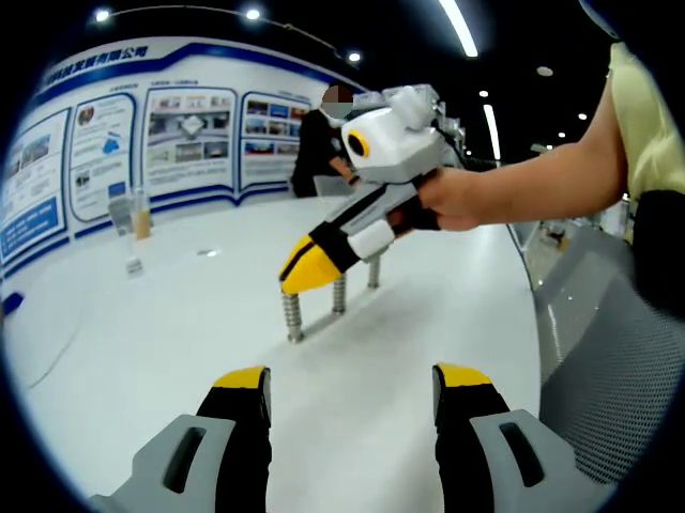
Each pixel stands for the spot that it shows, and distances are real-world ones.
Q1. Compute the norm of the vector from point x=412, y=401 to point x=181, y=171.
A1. ~233.4cm

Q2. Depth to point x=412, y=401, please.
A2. ~15.2cm

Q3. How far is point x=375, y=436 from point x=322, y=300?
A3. ~19.0cm

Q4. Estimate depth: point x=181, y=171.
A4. ~156.6cm

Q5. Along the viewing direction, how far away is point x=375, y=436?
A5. ~12.4cm

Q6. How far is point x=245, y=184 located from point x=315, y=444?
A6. ~252.8cm

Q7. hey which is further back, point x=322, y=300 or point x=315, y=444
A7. point x=322, y=300

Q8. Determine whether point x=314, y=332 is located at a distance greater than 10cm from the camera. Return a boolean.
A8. true

